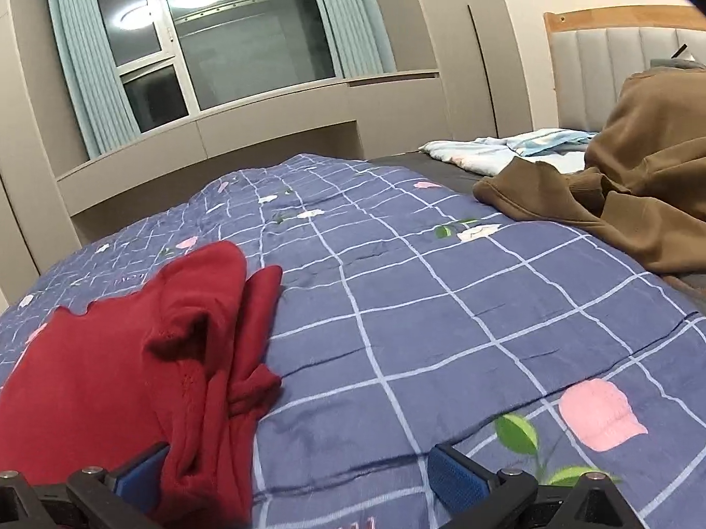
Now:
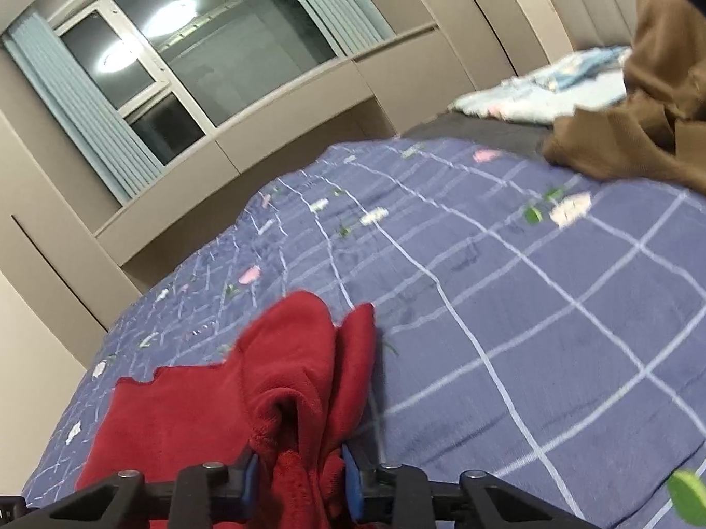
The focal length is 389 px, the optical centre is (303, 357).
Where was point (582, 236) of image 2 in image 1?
[478, 251]
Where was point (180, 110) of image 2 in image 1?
[174, 84]
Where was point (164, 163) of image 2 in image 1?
[142, 130]
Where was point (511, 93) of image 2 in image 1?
[479, 148]
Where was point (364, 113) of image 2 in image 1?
[341, 134]
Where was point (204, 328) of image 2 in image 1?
[133, 277]
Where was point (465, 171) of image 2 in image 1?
[402, 193]
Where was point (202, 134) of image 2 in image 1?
[186, 113]
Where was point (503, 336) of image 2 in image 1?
[379, 304]
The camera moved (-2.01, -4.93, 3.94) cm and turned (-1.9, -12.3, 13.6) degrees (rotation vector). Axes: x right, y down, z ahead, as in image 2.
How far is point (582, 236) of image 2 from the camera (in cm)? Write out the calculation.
Same point in image 1: (478, 251)
Lens distortion: too large to triangulate
Depth by eye ≈ 20.9 cm
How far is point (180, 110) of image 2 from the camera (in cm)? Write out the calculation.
Same point in image 1: (174, 84)
Lens distortion: too large to triangulate
Depth by eye ≈ 180.5 cm
